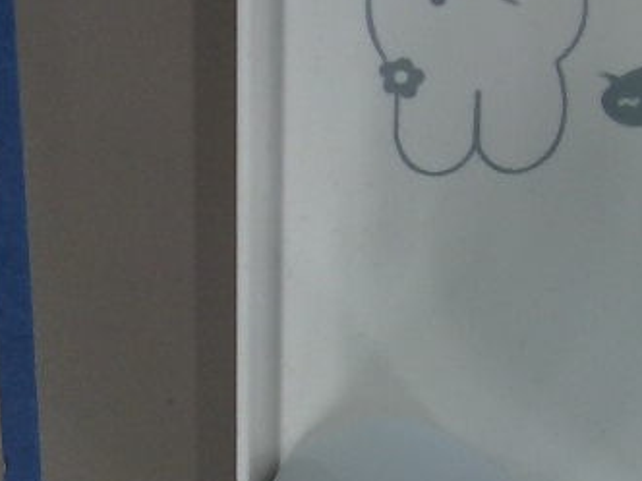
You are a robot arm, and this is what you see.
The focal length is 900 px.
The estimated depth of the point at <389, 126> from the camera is 0.226 metres.
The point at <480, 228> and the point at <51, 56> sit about 0.115 metres from each other.
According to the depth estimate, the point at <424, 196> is 0.229 metres from the camera.
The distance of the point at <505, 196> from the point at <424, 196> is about 0.020 metres.
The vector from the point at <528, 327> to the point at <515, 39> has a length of 0.072 metres.
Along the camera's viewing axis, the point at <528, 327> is 0.235 metres out.
